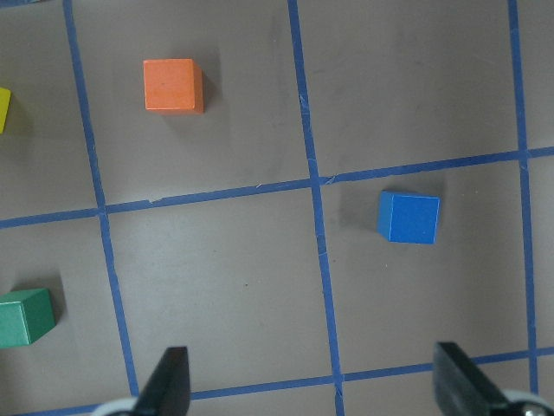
- With x increasing to the right across the image, is the x-coordinate of the green block at (26,309) greater than that of the blue block at (409,216)?
= no
- Swiping the blue block at (409,216) toward the gripper: left or right, from the camera's view?
= left
- Would a small rightward step of the gripper, as seen by the wrist camera, shrink its side-to-side gap to the green block at (26,309)?
= no
- Reading the picture as a north-up map, is the yellow block at (4,93) further north than the green block at (26,309)?
= yes
- Measuring in pixels up from the bottom edge of the photo, is the yellow block at (4,93) at a lesser height than the green block at (26,309)?
= no
